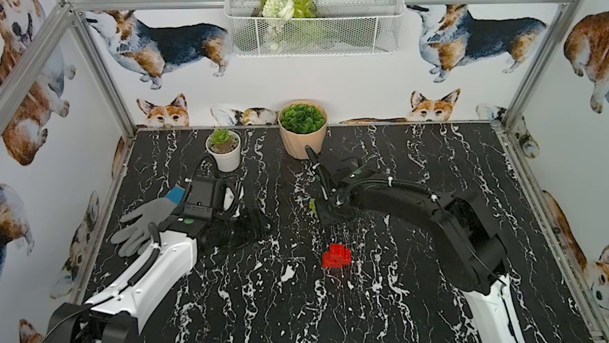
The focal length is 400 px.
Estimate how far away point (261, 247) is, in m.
0.979
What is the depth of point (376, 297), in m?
0.900
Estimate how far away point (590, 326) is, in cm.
87.9
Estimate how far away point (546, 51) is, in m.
1.062
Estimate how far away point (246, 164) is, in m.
1.148
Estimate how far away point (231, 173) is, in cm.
112.7
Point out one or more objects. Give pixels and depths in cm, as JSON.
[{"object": "red lego brick", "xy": [338, 256], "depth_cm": 91.2}, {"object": "white wire basket", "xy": [263, 21], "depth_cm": 86.0}, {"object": "beige plant pot", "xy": [302, 123], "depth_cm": 109.2}, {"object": "small white plant pot", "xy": [225, 144], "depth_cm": 109.3}]
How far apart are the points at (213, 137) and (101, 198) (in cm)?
35.2
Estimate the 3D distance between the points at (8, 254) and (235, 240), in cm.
41.6
